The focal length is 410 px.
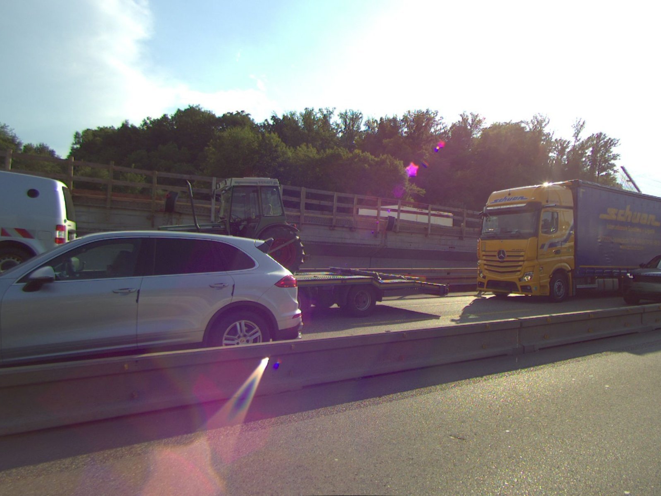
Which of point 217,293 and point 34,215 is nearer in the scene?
point 217,293

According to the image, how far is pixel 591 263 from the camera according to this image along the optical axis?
554 inches

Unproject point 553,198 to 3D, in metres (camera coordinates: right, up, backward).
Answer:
(7.40, 1.59, -13.08)

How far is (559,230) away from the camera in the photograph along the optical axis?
13170mm

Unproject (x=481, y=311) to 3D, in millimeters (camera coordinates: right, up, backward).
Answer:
(3798, -1529, -10016)

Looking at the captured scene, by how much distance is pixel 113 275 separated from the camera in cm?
460

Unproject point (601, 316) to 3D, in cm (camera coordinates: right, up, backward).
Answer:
(513, -125, -741)

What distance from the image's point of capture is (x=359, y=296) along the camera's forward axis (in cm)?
953

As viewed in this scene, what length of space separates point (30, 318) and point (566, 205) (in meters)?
14.6

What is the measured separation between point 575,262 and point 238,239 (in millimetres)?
12311

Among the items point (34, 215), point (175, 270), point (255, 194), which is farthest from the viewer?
point (255, 194)

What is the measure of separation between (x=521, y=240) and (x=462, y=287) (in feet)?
16.3

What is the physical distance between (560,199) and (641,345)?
7933 mm

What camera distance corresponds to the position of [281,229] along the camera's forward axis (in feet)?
29.5

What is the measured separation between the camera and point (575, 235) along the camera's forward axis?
13654mm

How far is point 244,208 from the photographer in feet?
31.5

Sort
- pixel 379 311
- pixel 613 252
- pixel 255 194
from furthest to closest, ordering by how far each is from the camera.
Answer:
pixel 613 252 → pixel 379 311 → pixel 255 194

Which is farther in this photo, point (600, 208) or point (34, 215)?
point (600, 208)

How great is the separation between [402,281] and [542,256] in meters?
5.81

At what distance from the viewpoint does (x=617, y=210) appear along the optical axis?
49.3ft

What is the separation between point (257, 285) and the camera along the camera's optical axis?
17.2 feet

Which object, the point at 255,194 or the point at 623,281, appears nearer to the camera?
the point at 255,194

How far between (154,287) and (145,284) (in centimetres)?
10
